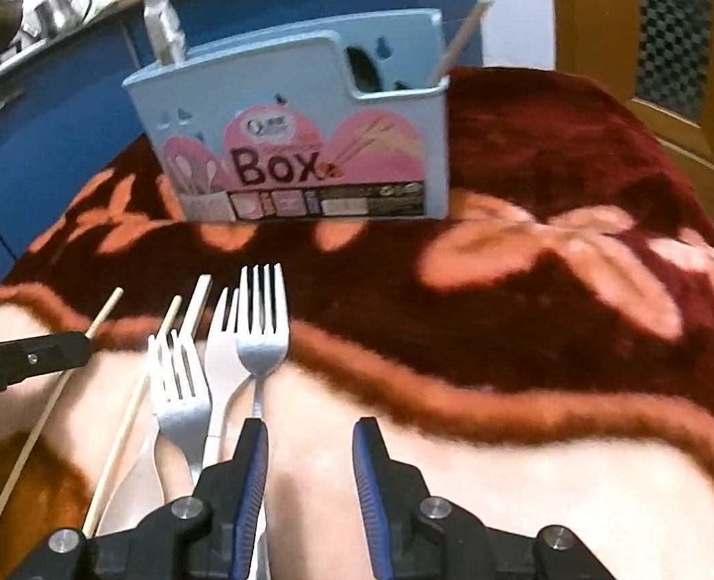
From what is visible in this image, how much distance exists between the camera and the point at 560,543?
0.213 feet

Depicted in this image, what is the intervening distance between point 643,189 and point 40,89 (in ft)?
2.664

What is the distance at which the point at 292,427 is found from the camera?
0.151 meters

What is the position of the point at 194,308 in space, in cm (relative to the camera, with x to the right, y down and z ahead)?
(-8.4, 0.9, 20.3)

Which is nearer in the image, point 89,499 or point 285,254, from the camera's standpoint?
point 89,499

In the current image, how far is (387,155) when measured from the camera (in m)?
0.216

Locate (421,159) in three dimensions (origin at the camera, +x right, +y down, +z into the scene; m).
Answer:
(0.036, -0.071, 0.217)

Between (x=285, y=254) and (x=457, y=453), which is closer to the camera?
(x=457, y=453)

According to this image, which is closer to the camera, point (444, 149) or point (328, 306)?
point (328, 306)

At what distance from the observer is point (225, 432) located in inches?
6.01

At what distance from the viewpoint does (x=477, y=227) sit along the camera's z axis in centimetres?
22.1

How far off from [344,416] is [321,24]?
0.223 metres

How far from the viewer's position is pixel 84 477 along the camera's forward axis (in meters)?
0.143

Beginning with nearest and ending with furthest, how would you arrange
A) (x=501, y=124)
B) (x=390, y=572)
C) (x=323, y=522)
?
(x=390, y=572) → (x=323, y=522) → (x=501, y=124)

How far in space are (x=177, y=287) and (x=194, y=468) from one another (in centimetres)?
11.7

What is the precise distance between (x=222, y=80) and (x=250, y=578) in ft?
0.748

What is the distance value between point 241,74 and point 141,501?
0.674 feet

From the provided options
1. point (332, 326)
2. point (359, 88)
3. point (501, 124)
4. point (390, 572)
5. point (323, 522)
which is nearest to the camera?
point (390, 572)

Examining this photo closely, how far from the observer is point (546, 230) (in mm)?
212

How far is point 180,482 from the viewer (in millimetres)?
138

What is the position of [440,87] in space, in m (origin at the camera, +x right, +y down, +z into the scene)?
(0.044, -0.103, 0.191)

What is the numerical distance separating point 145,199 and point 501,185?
29.7 centimetres

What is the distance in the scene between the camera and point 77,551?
0.053 metres
